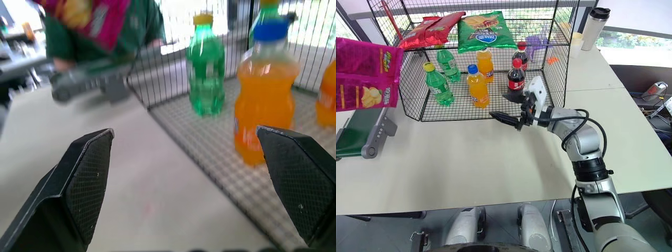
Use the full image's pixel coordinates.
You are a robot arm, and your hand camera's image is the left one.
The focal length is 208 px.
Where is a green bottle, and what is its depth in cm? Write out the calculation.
Location: (206, 66)
Edges: (205, 13), (205, 115)
Span in pixels = 115 - 13 = 102 px
Physical span ~ 16.8 cm
Depth = focal length * physical span / span in pixels = 208 * 16.8 / 102 = 34.3 cm
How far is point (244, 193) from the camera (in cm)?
23.6
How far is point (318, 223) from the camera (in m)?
0.063
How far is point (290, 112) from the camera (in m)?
0.226
